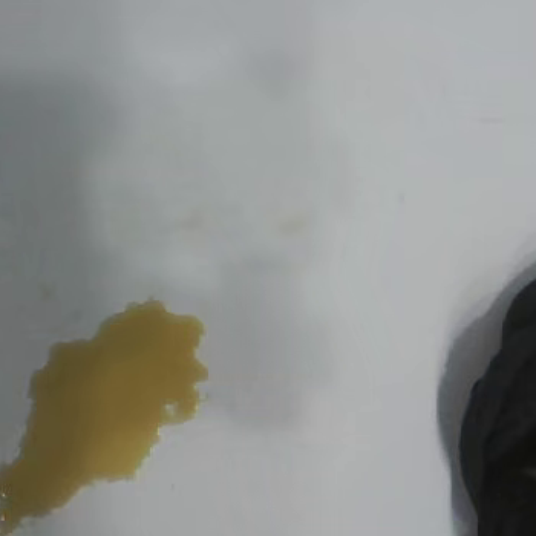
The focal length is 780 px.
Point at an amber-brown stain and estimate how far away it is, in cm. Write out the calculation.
Pixel: (104, 394)
Edge pixels: (52, 348), (121, 478)
Size in pixels = √((121 − 52)² + (478 − 348)²) = 147 px
Physical size ≈ 5.8 cm
Distance from the camera = focal length × physical size ÷ size in pixels = 780 × 5.8 ÷ 147 = 30.8 cm
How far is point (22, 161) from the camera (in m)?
0.319
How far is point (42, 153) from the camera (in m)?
0.317
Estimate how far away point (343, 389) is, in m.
0.280
